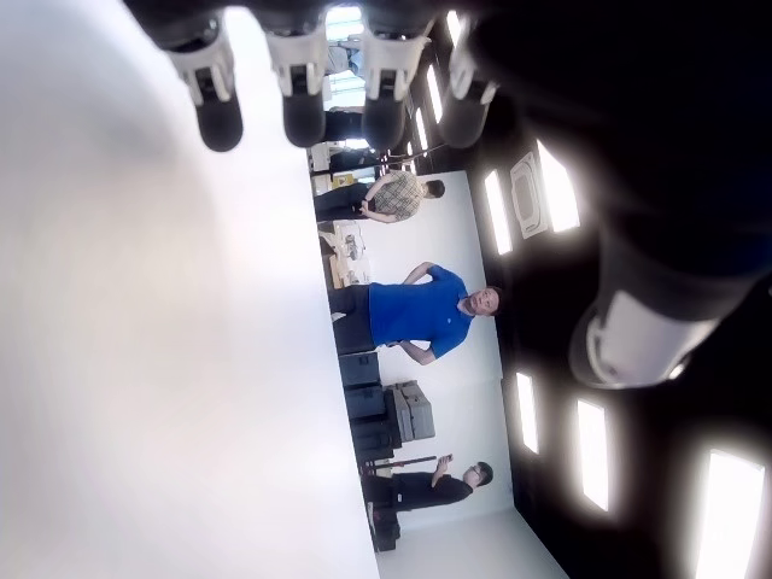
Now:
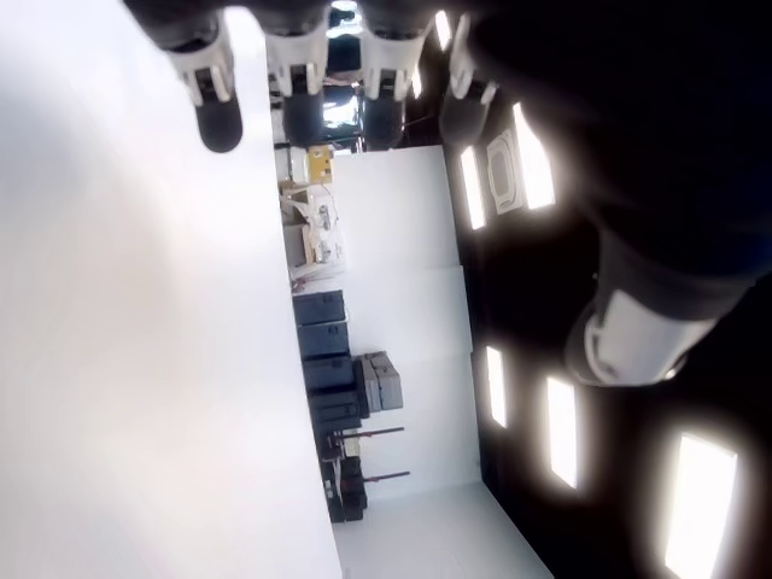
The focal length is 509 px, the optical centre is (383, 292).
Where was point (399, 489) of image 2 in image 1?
[432, 518]
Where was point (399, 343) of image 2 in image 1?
[430, 372]
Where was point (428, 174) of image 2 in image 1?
[453, 199]
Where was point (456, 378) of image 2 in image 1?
[487, 405]
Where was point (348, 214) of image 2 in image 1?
[375, 244]
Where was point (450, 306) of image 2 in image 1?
[479, 334]
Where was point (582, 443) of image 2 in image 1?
[612, 464]
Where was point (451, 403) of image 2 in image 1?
[483, 430]
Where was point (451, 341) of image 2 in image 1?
[481, 369]
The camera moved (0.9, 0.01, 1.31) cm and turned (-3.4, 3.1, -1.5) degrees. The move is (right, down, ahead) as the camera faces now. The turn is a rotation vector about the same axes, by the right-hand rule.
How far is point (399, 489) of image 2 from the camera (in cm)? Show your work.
In image 1: (432, 518)
Lens distortion: too large to triangulate
Depth by eye ≈ 430.1 cm
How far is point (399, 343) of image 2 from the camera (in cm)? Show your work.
In image 1: (430, 372)
Lens distortion: small
With the camera's turn undone = (430, 372) rotated by (3.4, -3.1, 1.5) degrees = (400, 342)
Shift in x = 400 - 399 = 1 px, too small to triangulate
Depth by eye ≈ 425.0 cm
